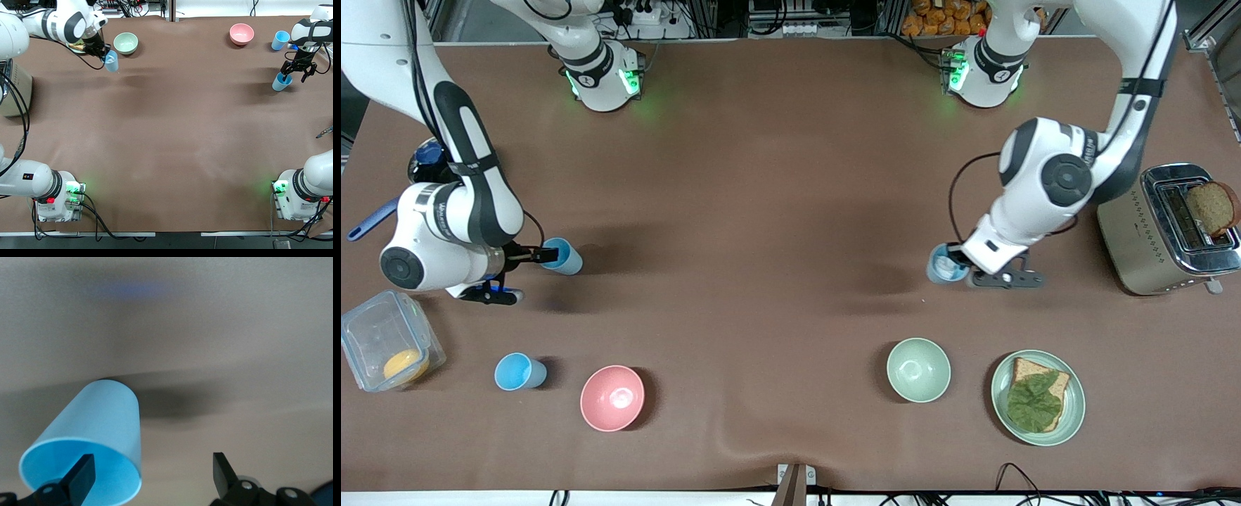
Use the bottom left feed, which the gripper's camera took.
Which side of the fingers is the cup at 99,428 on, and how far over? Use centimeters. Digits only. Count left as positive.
3
